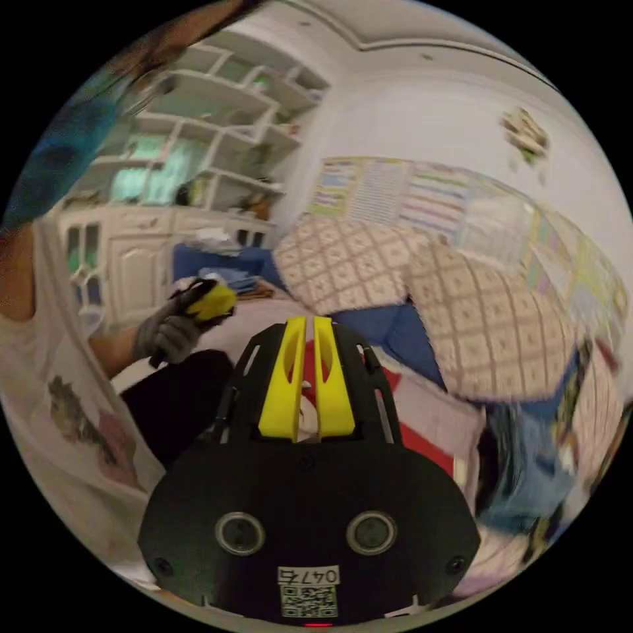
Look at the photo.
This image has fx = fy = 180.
Okay, point 274,305 versus point 206,180: which one's closer to the camera? Tell me briefly. -> Between point 274,305 and point 206,180, the one more in the foreground is point 274,305.
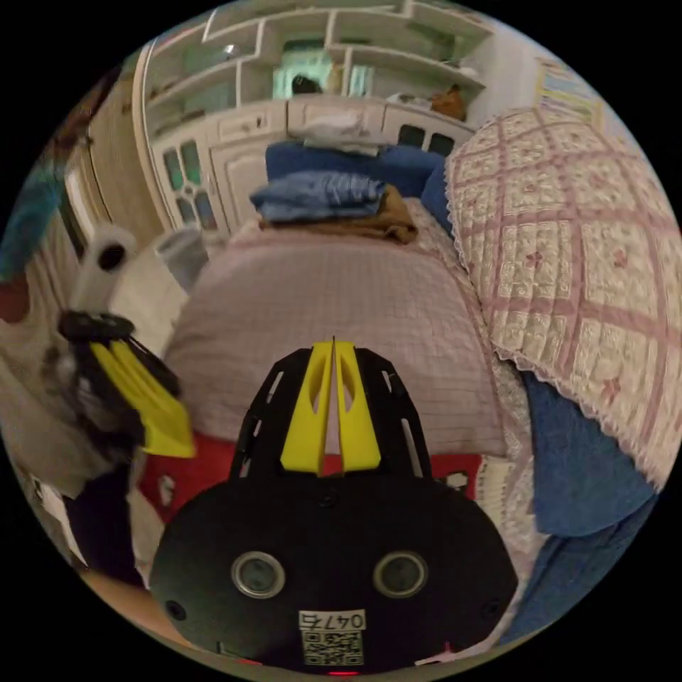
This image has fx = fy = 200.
Okay, point 428,187 versus point 330,287: which one's closer to the camera? Tell me briefly. -> Between point 428,187 and point 330,287, the one more in the foreground is point 330,287.
